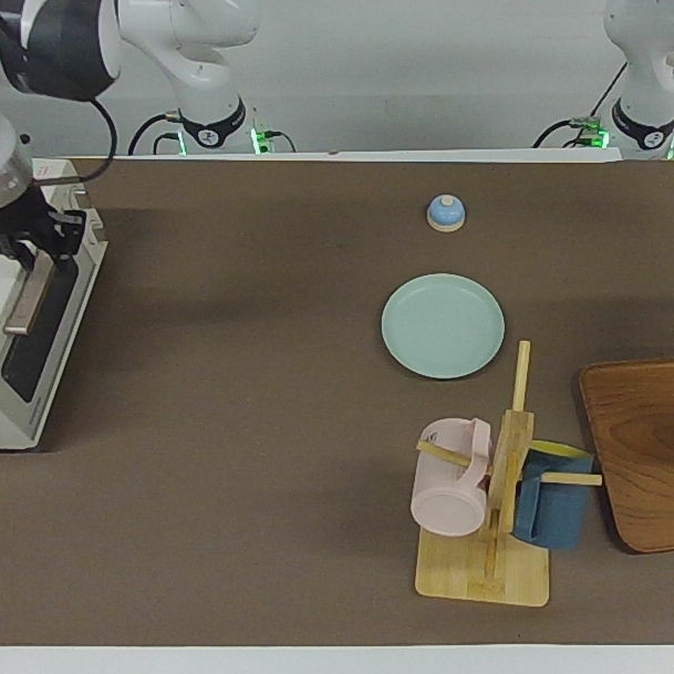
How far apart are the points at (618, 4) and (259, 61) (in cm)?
100.1
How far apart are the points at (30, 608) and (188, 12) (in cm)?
86.3
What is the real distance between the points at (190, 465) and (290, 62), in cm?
120.6
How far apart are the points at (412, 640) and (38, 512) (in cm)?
49.8
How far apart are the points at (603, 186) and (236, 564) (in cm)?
85.1
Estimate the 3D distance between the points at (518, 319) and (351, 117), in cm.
110.6
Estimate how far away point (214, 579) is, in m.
0.82
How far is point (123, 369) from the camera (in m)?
0.98
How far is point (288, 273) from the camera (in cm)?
109.2
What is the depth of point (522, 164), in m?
1.25
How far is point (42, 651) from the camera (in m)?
0.77
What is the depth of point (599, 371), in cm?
98.6
